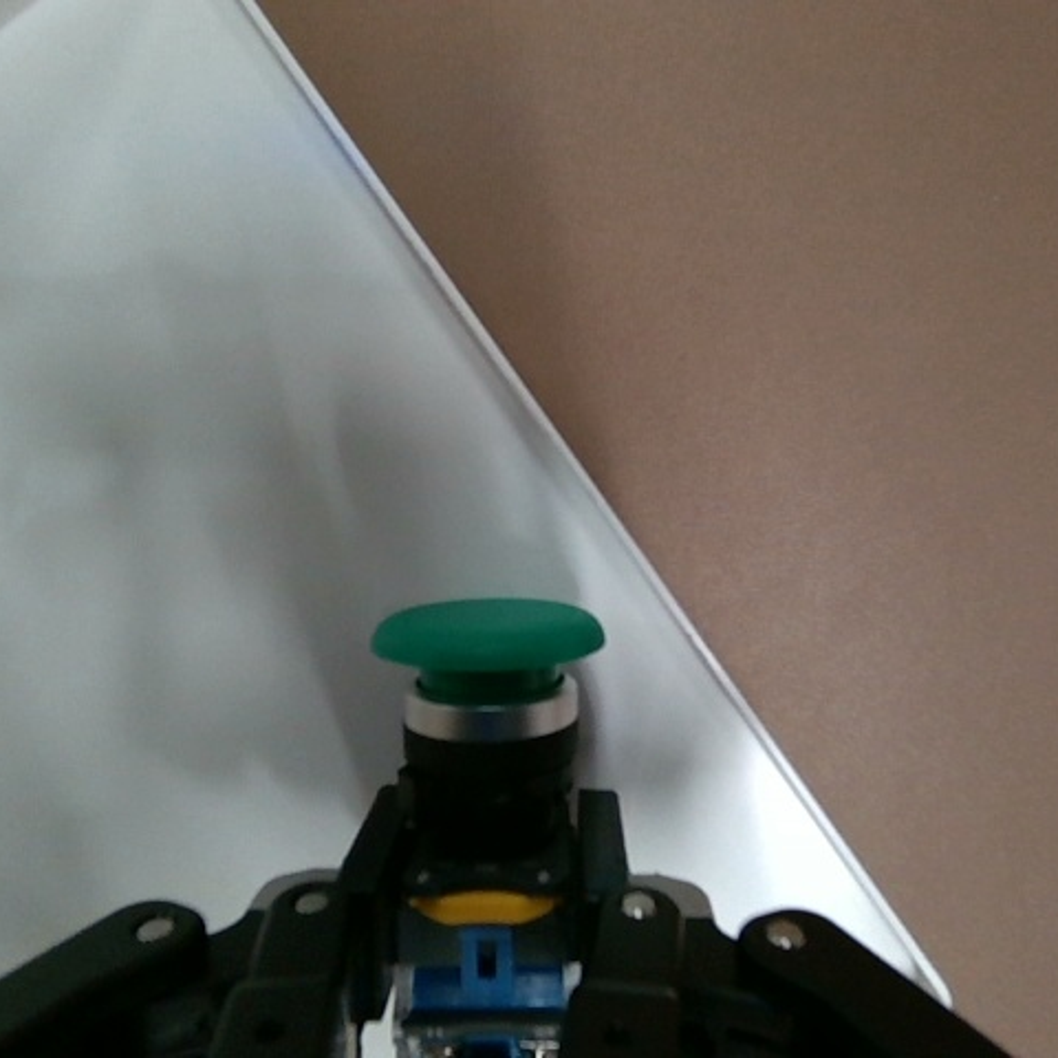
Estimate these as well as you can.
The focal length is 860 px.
**Question:** Along its longest axis, how long is the button?
**Answer:** 3.5 centimetres

**Question:** Depth reading at the button?
**Answer:** 13.2 centimetres

